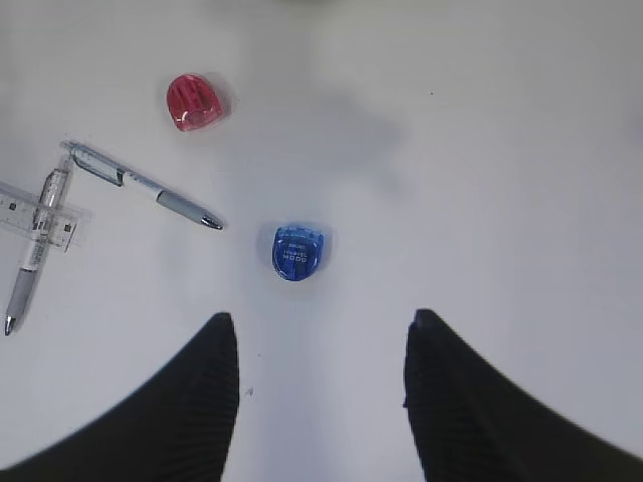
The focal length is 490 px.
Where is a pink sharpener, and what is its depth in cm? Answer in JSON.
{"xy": [192, 100], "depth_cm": 38.7}
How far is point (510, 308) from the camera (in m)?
0.372
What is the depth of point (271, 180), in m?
0.394
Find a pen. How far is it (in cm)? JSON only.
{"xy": [142, 185], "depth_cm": 39.5}
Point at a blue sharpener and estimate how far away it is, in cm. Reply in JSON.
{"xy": [298, 252], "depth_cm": 37.0}
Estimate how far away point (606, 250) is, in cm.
36.8
